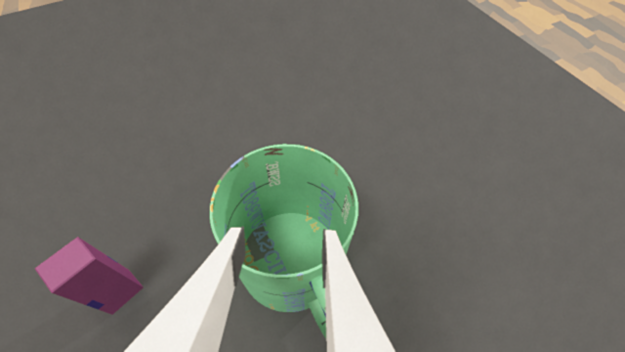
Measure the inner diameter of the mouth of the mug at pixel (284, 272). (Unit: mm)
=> 84 mm
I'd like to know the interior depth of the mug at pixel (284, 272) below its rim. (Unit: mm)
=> 100 mm
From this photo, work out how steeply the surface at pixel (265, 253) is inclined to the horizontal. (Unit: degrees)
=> 0 degrees
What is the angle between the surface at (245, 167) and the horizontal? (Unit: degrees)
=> 90 degrees
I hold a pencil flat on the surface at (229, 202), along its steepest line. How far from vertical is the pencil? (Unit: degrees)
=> 0 degrees
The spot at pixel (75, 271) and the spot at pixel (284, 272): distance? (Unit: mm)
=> 143 mm
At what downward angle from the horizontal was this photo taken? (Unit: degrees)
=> 58 degrees
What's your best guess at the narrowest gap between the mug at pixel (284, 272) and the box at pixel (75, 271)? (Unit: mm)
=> 77 mm
